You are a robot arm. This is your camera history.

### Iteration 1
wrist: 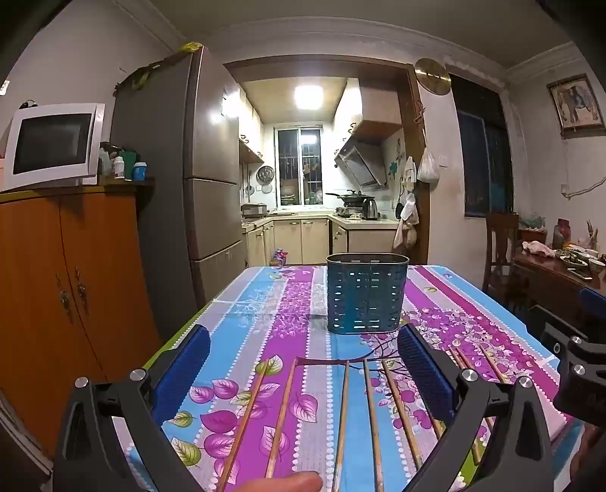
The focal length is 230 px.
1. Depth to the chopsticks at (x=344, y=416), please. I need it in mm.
231 mm
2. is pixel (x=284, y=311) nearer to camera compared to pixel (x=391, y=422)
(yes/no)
no
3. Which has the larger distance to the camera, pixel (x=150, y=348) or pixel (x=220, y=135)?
pixel (x=220, y=135)
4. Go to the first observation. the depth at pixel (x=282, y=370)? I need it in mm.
330 mm
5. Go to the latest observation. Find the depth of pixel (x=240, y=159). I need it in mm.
2994 mm

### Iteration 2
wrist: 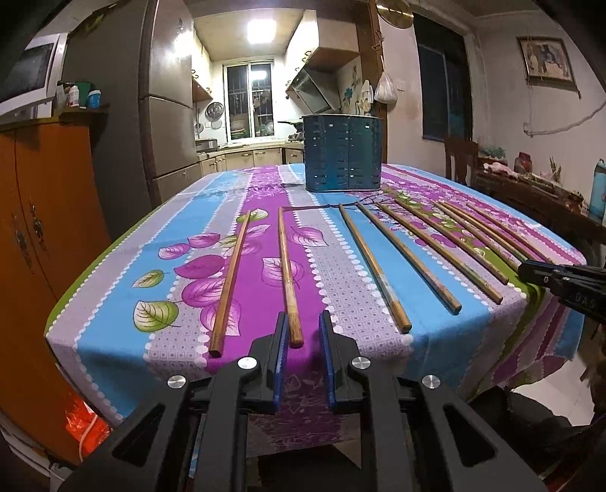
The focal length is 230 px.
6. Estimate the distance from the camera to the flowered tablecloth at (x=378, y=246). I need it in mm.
217 mm
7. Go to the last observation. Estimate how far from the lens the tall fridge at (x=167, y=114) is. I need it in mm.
753 mm
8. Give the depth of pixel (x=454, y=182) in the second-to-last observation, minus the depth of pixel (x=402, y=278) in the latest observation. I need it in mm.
1276 mm

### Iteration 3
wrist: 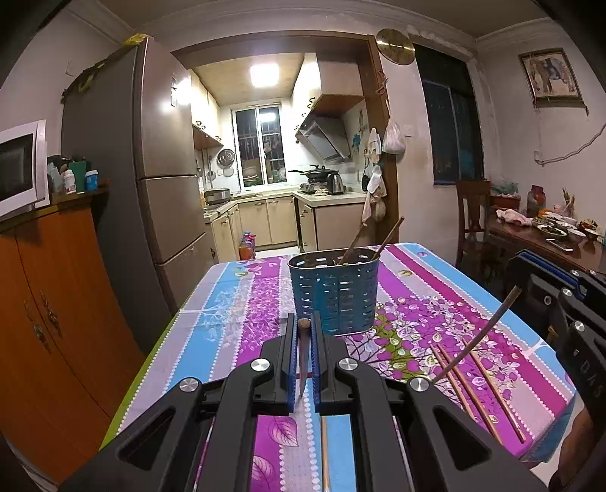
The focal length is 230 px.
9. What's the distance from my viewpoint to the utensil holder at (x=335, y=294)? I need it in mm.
372 mm
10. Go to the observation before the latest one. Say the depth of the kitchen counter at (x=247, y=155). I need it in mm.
2892 mm
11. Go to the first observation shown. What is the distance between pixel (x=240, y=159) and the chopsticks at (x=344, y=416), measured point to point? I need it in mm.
3305 mm
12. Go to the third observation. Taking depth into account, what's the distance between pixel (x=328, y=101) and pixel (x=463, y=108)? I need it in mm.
1308 mm
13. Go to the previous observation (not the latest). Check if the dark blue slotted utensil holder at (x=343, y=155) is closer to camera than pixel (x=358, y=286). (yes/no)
no
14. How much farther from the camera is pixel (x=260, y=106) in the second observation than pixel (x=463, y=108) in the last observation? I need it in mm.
1586 mm
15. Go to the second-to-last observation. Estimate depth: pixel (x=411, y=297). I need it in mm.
149 mm
